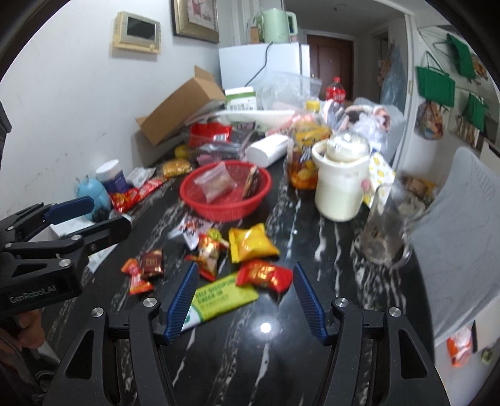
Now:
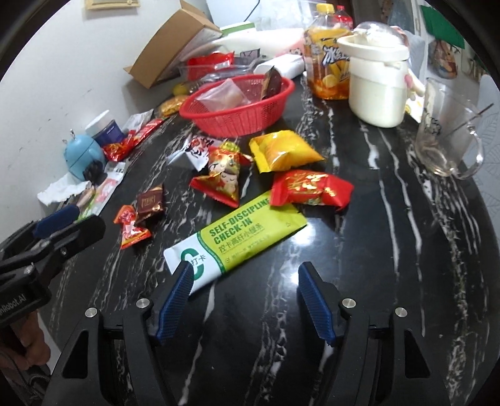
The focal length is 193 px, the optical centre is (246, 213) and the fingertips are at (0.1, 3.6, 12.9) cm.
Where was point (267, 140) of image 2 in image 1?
[241, 236]
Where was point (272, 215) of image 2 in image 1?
[236, 290]
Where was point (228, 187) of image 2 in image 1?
[210, 267]
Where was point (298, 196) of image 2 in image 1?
[254, 280]
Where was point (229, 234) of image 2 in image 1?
[208, 298]
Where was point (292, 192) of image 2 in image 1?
[251, 277]
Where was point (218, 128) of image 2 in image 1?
[207, 212]
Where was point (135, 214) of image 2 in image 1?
[140, 269]
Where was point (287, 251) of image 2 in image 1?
[243, 313]
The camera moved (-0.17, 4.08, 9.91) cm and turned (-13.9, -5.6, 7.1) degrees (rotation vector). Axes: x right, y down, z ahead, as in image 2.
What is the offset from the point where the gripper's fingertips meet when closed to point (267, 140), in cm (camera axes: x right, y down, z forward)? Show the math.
In image 1: (241, 236)
Lens distortion: too large to triangulate
Estimated depth ≈ 19.4 cm
Right of the camera ≈ 2.3 cm
Down from the camera ≈ -7.7 cm
From the fingertips = (right, down, depth) − fingertips = (2.3, -7.7, 19.4) − (0.1, 3.6, 12.9) = (2.2, -11.3, 6.5) cm
Is that point where the fingertips would close? no
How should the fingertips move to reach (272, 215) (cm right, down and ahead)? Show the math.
In image 1: (236, 290)
Lens distortion: too large to triangulate
Estimated depth ≈ 16.9 cm
Right of the camera = (x − centre x) × depth / focal length = (272 − 246) × 16.9 / 193 = 2.3 cm
Down from the camera = (y − centre y) × depth / focal length = (215 − 213) × 16.9 / 193 = 0.2 cm
From the fingertips = (right, down, depth) − fingertips = (2.3, 0.2, 16.9) − (0.1, 3.6, 12.9) = (2.2, -3.4, 4.0) cm
Is that point where the fingertips would close? no
